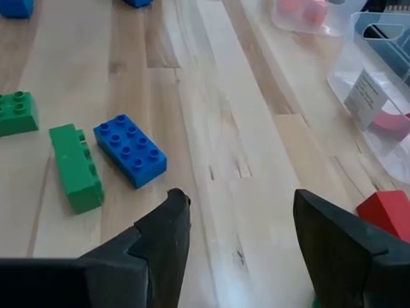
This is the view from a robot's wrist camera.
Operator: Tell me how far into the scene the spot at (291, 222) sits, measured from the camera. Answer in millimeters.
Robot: 231
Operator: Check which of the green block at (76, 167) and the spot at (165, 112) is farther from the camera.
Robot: spot at (165, 112)
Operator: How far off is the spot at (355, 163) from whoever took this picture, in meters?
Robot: 0.281
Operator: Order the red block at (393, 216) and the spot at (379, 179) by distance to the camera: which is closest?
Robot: red block at (393, 216)
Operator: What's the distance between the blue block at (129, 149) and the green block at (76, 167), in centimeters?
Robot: 4.4
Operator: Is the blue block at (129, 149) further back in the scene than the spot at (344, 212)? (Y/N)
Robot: Y
